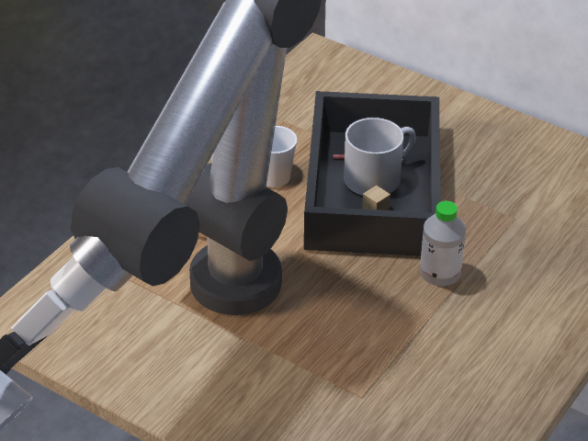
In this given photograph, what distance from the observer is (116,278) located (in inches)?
65.81

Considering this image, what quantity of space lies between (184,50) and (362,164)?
164.9 centimetres

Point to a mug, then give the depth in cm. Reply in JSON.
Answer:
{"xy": [375, 154], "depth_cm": 220.0}

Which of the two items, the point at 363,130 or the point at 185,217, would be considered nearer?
the point at 185,217

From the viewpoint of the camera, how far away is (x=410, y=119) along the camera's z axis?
2358 mm

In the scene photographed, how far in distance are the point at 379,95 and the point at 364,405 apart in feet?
1.977

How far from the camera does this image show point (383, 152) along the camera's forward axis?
2.200 m

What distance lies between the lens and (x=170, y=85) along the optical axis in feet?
12.021

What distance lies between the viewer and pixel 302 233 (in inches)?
86.65

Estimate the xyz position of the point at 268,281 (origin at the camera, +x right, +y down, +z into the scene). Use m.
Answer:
(-0.036, 0.087, 2.071)

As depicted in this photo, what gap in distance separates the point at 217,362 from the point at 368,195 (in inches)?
15.31

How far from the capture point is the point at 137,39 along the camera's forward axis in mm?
3819

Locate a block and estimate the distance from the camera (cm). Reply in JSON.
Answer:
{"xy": [376, 199], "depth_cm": 221.2}

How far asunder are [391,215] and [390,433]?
35.7cm

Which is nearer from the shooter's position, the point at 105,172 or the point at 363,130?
the point at 105,172

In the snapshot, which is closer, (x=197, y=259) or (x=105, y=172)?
(x=105, y=172)

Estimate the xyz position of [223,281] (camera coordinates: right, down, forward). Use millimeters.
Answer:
(-100, 87, 2064)

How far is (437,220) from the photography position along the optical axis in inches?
81.17

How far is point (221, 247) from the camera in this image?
2021mm
